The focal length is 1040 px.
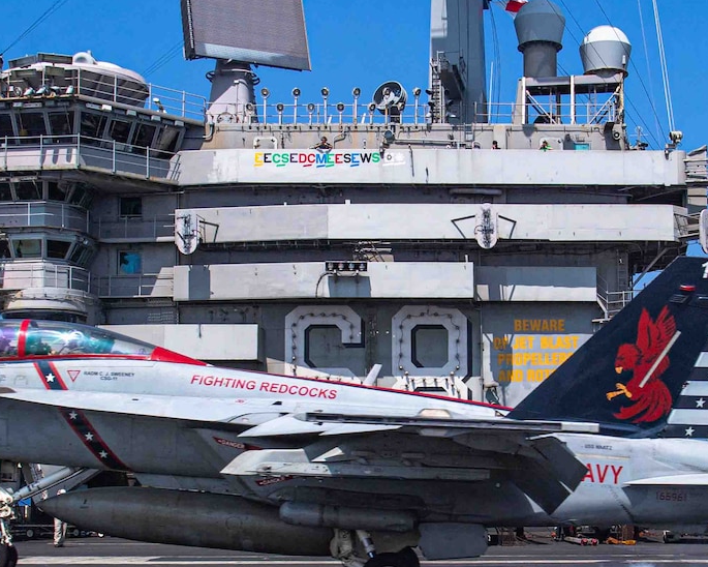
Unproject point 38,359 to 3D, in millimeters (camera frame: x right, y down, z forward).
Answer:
(-4880, 1184, 16013)

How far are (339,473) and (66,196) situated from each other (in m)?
32.7

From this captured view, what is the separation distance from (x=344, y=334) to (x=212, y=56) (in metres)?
13.8

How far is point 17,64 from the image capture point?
143ft

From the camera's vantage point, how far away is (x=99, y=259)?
45391 millimetres

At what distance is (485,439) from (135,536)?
588cm

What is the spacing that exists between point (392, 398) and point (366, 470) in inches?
107

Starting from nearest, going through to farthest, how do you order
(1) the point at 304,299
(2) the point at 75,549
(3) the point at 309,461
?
(3) the point at 309,461, (2) the point at 75,549, (1) the point at 304,299

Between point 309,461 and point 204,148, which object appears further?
point 204,148

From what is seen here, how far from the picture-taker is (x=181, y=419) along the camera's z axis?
49.2 feet

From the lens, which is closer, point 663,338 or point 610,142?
point 663,338

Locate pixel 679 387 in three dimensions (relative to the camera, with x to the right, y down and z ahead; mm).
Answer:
(5015, 1607, 15913)

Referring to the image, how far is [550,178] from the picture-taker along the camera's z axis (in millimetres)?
43188

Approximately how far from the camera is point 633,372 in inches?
625

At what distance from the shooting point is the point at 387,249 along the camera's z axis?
141 feet

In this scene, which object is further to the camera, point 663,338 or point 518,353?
point 518,353

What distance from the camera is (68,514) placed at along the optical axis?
15.9 m

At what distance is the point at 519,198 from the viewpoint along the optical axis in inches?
1729

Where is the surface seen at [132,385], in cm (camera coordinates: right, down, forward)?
(-342, 158, 1597)

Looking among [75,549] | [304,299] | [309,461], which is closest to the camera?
[309,461]

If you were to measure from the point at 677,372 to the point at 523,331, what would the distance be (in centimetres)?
2771

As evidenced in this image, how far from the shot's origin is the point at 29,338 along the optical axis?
52.9 ft

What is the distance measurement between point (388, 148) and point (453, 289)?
256 inches
